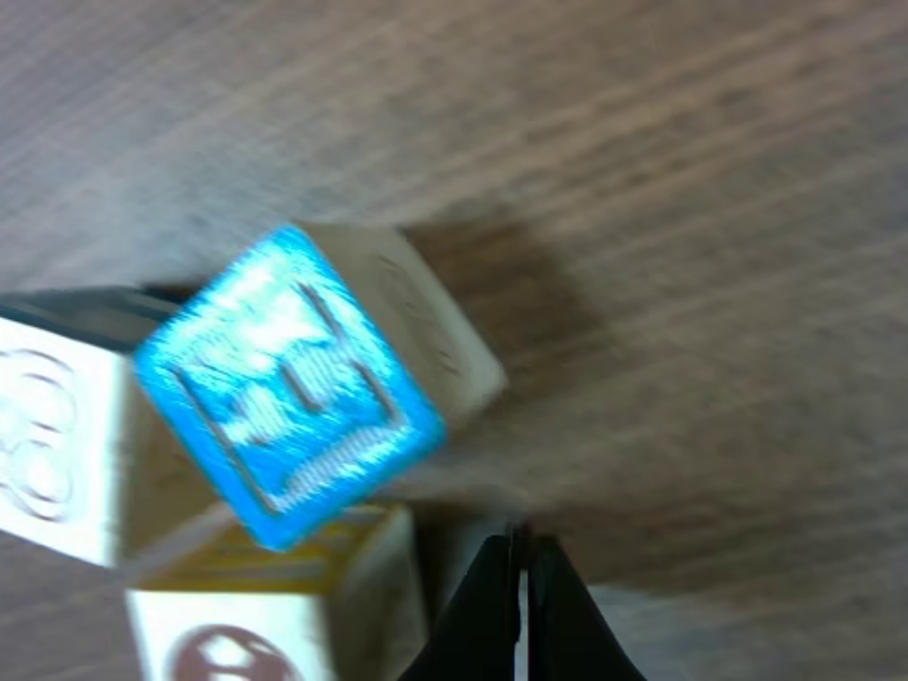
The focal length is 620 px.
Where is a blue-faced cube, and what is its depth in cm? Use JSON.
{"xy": [294, 398], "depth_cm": 7.1}
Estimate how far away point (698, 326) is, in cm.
8.9
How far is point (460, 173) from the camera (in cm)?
9.3
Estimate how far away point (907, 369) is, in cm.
8.4
